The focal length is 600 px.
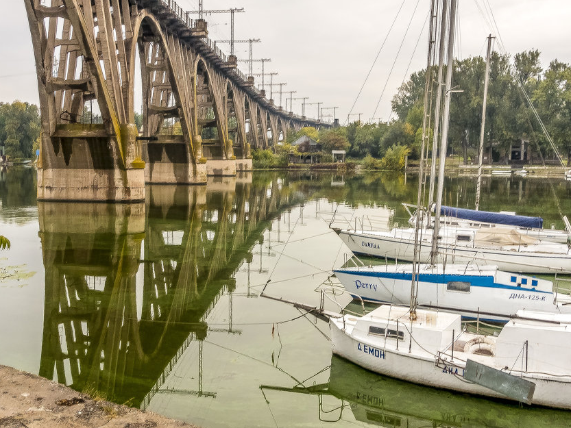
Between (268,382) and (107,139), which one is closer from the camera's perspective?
(268,382)

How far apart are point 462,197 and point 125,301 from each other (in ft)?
144

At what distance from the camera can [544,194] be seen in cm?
5748

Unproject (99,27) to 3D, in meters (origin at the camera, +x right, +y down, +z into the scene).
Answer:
(-12.51, -12.57, 39.62)

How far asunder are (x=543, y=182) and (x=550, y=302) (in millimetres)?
66058

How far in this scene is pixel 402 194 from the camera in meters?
57.7

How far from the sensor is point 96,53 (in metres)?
37.9

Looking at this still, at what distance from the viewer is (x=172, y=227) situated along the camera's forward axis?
3251 centimetres

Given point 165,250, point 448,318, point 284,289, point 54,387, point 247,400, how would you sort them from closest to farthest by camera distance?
1. point 54,387
2. point 247,400
3. point 448,318
4. point 284,289
5. point 165,250

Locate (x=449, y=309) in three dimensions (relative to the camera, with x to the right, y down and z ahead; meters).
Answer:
(3.69, 2.16, 13.92)

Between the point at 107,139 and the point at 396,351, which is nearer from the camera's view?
the point at 396,351

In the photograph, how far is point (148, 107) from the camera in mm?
61784

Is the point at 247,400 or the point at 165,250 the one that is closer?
the point at 247,400

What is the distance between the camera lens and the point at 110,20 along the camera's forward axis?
4072 cm

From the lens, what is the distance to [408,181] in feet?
257

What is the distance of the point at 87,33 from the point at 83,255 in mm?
18951

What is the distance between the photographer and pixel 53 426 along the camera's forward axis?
7.42m

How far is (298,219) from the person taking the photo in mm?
37561

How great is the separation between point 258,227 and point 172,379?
895 inches

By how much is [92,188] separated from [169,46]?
22896 millimetres

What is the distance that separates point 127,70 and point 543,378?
129ft

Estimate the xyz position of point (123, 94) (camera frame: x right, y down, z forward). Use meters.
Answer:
(-12.13, -8.91, 44.01)

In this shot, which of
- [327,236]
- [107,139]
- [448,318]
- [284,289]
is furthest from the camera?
[107,139]
